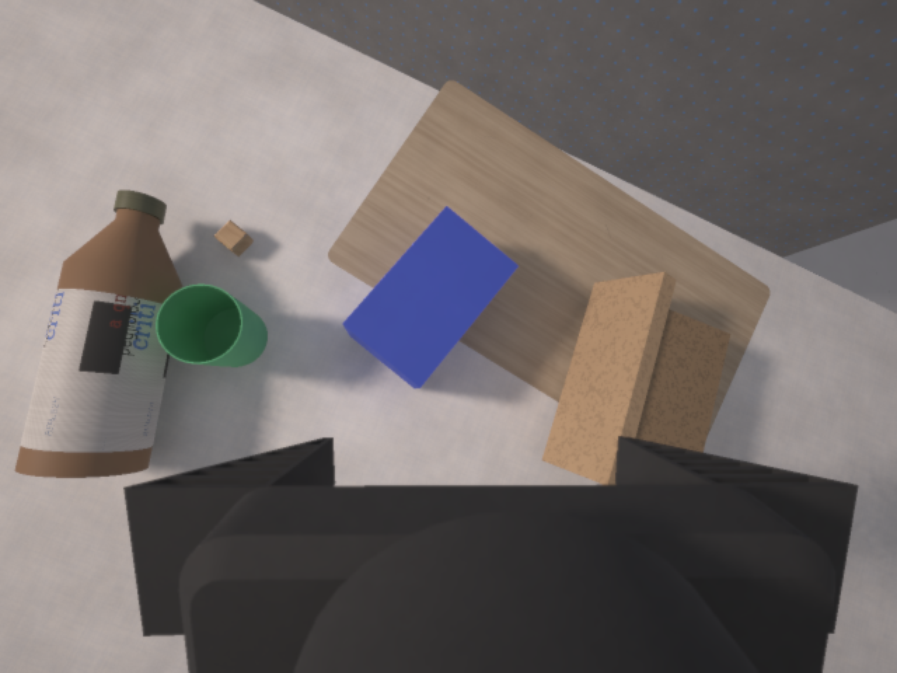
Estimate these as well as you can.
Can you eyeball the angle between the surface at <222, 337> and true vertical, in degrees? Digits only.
90

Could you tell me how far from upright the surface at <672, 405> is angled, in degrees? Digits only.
90

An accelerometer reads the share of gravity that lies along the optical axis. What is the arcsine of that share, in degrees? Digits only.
79

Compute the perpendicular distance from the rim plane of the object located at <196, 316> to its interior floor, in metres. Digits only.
0.066

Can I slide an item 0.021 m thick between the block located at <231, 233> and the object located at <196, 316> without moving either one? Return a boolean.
True

